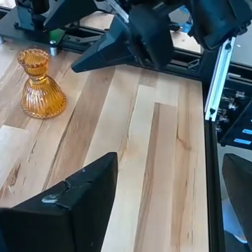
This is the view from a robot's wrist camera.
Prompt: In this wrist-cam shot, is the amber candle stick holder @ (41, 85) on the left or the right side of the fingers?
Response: Left.

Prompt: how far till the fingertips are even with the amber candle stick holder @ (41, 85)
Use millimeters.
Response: 238 mm.

